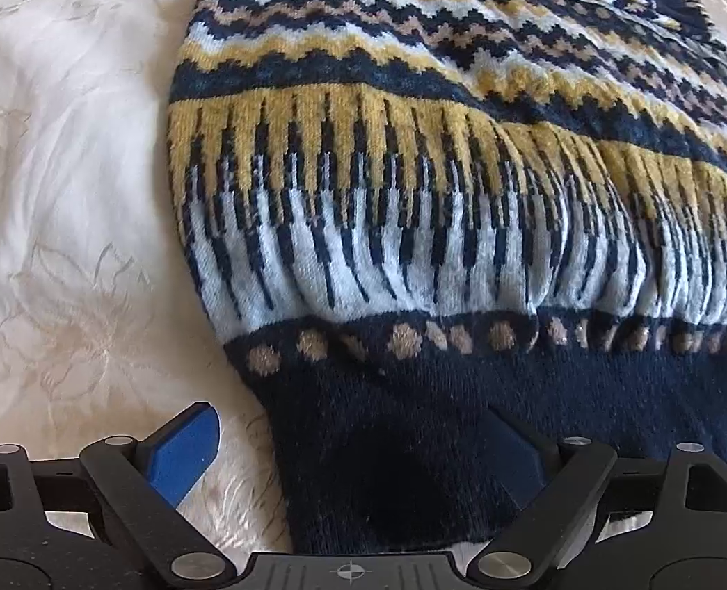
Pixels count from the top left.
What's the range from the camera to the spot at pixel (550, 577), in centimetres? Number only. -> 6.0
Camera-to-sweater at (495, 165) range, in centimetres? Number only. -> 17.8
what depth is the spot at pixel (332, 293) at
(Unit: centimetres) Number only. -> 15.6
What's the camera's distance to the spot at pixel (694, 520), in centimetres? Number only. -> 6.3
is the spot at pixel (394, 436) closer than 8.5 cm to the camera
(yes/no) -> no
